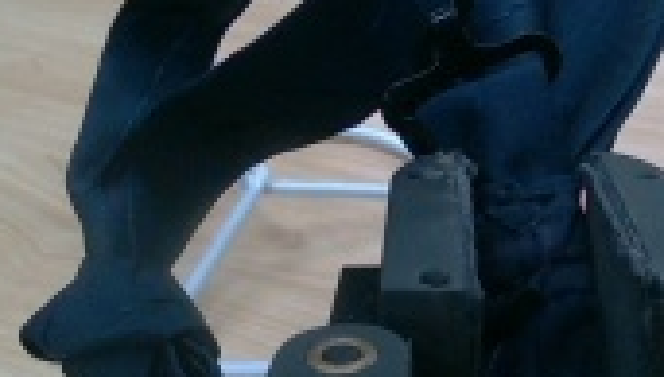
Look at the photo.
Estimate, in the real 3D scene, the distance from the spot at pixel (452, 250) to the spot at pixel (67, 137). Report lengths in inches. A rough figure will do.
About 14 inches.
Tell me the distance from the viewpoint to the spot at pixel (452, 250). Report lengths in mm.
About 82 millimetres.
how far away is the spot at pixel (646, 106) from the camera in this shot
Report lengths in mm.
About 353 millimetres.
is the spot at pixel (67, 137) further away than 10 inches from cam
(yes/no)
Yes.
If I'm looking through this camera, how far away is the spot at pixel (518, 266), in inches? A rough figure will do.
About 4 inches.
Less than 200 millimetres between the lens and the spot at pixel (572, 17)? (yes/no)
Yes.
